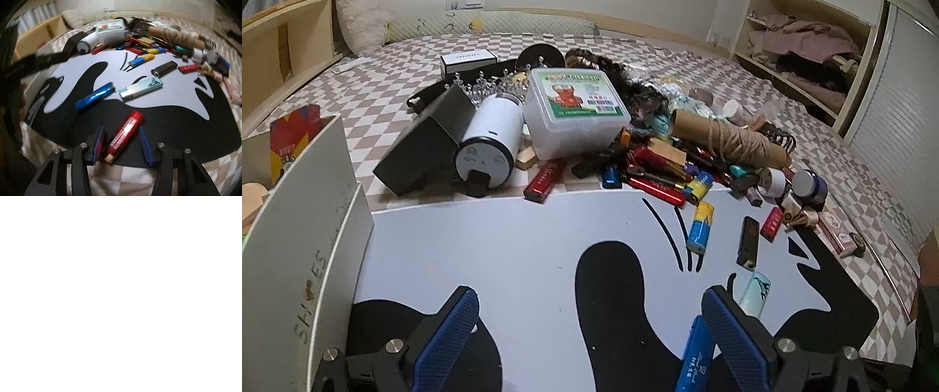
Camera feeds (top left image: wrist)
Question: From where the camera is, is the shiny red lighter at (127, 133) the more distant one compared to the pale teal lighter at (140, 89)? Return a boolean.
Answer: False

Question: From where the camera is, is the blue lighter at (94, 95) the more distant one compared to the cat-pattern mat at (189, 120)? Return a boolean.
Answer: True

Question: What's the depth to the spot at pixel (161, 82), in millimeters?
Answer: 157

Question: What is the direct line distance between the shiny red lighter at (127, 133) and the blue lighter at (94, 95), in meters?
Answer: 0.087

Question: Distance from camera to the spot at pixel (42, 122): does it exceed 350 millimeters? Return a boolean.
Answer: False

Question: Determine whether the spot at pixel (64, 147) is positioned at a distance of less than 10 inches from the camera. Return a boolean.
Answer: True

